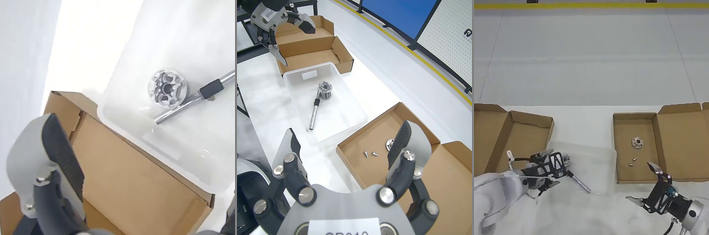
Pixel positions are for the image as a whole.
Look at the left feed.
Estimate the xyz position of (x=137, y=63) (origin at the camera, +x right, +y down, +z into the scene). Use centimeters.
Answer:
(3.4, -8.9, 32.3)

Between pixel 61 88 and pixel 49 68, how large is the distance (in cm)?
5.5

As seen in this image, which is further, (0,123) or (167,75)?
(0,123)

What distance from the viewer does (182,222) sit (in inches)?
12.82

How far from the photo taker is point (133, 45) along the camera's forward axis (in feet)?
0.912

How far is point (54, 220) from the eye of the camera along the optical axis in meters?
0.075

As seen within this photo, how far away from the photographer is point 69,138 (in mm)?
438

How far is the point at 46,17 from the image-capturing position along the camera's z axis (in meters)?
1.262

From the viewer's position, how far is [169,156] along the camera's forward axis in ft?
0.950

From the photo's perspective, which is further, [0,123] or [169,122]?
[0,123]

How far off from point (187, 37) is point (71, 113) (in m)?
0.259

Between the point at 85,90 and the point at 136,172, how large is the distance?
192mm

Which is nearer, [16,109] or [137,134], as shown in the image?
[137,134]

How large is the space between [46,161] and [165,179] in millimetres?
285

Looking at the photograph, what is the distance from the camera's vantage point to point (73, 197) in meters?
0.094

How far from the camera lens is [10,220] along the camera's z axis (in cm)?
46.7

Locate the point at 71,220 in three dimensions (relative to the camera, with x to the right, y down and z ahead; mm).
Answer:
(-18, 40, 76)
